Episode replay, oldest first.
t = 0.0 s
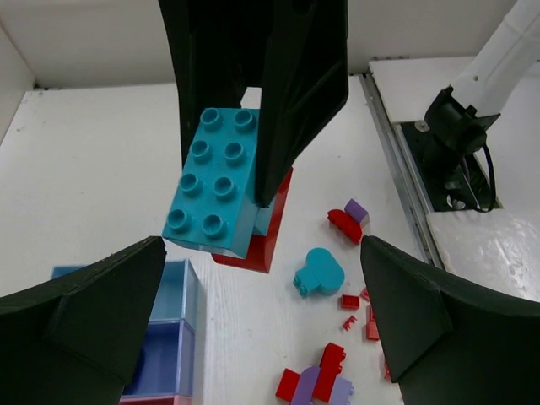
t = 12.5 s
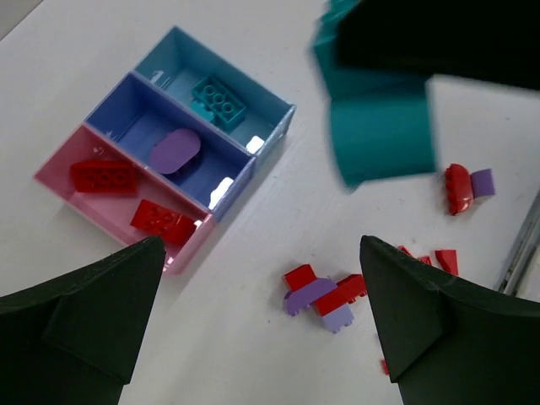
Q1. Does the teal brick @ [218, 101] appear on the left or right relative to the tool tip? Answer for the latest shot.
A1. left

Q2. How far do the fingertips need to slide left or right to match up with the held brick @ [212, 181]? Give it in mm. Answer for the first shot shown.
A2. 19 millimetres left

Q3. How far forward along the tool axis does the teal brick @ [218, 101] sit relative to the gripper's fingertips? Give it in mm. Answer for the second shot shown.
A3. 283 millimetres

